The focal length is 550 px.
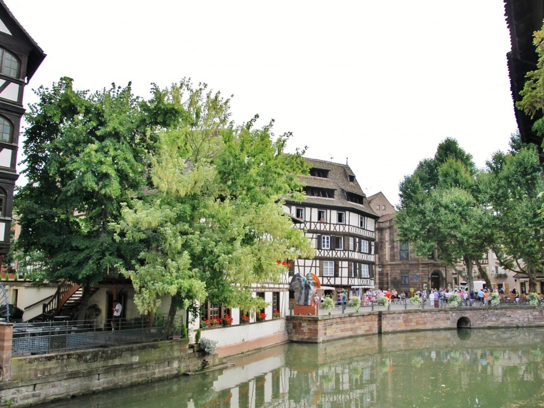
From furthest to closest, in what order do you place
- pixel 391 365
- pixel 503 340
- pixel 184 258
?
1. pixel 503 340
2. pixel 391 365
3. pixel 184 258

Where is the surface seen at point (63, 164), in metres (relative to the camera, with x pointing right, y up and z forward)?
(-7.45, 1.41, 19.79)

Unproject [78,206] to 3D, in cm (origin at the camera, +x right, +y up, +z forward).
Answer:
(-698, -10, 1994)

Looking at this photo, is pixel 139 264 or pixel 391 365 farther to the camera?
pixel 391 365

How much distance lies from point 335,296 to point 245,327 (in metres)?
20.8

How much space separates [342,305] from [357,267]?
12.8 metres

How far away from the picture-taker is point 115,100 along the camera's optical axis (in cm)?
2070

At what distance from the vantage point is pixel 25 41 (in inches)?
756

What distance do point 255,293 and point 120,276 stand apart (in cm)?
963

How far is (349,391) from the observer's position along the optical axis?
20163 mm

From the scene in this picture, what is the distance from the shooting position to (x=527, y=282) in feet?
210

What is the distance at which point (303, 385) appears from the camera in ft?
69.2

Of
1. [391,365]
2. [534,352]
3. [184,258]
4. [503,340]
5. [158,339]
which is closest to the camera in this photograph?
[184,258]

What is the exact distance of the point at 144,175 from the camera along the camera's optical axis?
21.3m

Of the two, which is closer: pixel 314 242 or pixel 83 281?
pixel 83 281

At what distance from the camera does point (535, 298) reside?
44464 millimetres

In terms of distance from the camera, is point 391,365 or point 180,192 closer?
point 180,192

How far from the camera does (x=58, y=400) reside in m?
16.7

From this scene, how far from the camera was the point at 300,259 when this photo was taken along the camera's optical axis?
45.8 m

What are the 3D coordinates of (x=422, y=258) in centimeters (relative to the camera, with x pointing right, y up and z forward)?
(1585, -574, 5771)

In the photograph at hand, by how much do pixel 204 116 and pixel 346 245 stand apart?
90.4ft

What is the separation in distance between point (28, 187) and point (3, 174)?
2.60 meters

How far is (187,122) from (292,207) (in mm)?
24617
